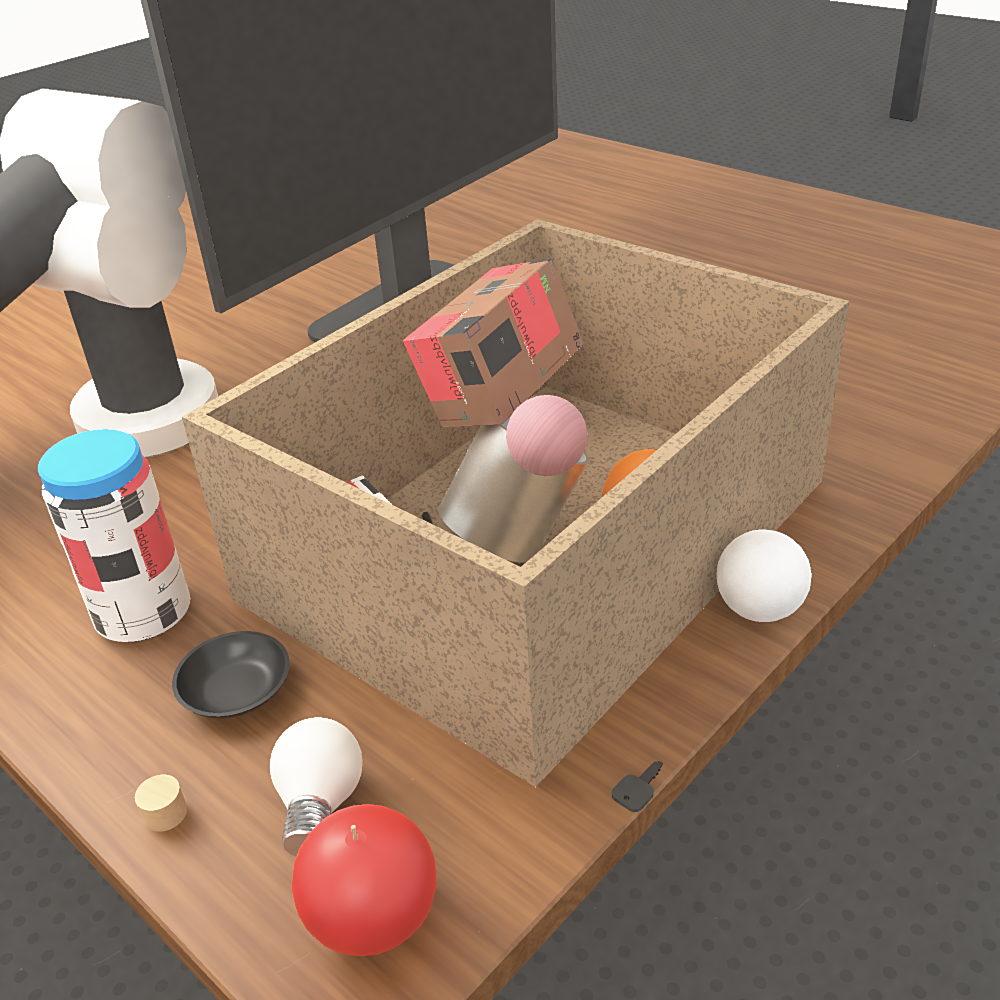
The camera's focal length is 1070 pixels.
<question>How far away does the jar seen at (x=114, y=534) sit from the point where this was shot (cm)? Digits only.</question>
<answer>74.3</answer>
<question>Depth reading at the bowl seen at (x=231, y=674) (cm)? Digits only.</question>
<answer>77.0</answer>
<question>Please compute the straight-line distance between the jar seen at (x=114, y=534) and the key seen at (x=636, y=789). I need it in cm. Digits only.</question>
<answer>39.2</answer>
